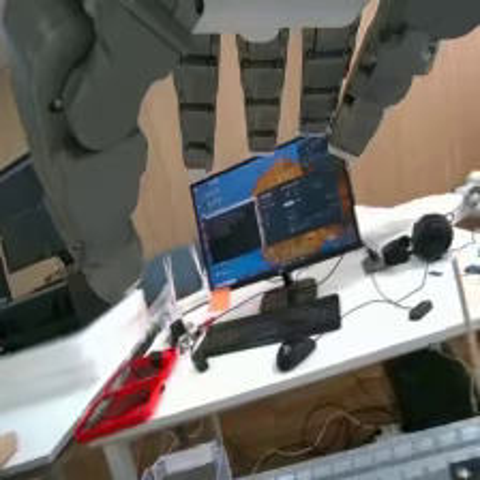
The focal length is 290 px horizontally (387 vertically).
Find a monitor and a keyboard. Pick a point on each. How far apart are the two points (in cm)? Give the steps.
Monitor: at (286, 211), depth ≈ 100.1 cm
Keyboard: at (320, 316), depth ≈ 81.8 cm
Gap across the image ≈ 24.4 cm
Depth gap = 100.1 - 81.8 = 18.3 cm
Total distance = √(gap across the image² + depth gap²) = √(24.4² + 18.3²) = 30.5 cm
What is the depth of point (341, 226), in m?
0.95
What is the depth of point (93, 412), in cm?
78.8
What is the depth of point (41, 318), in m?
1.06
